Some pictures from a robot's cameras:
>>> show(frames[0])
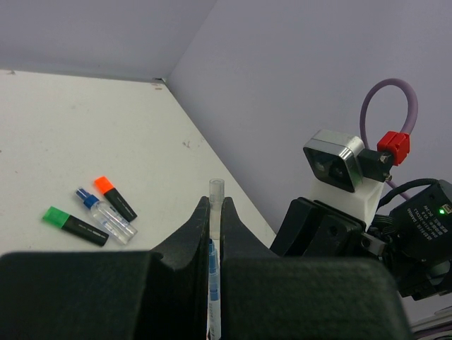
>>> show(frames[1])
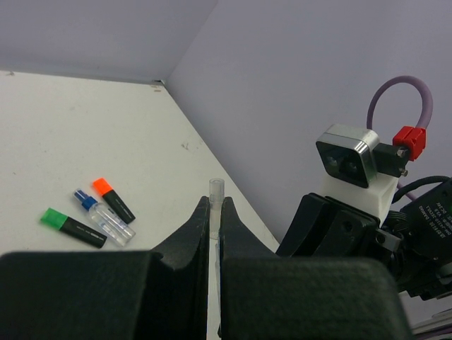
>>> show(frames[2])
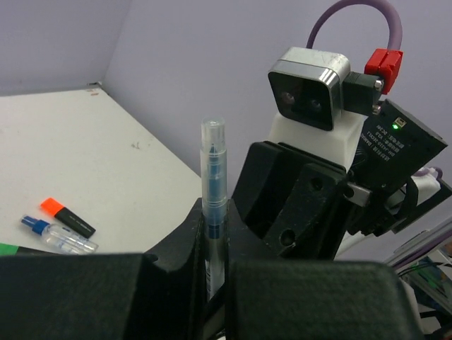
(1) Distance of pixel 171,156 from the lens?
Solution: Close to 33.2 inches.
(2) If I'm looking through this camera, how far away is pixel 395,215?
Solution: About 10.5 inches from the camera.
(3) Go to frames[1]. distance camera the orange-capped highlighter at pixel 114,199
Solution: It's 20.8 inches away.
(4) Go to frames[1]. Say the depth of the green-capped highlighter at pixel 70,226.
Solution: Depth: 17.5 inches.
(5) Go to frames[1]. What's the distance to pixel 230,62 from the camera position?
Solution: Somewhere near 33.3 inches.
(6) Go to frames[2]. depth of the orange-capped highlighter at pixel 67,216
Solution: Looks like 19.9 inches.
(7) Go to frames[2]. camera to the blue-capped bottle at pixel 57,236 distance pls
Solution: Looks like 18.2 inches.
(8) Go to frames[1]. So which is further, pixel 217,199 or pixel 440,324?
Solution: I'd go with pixel 440,324.
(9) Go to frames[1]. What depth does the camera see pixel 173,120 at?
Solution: Pixel 173,120 sits about 33.6 inches away.
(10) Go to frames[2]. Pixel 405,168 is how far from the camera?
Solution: Roughly 7.9 inches.
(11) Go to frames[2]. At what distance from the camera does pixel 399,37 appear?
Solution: Around 6.5 inches.
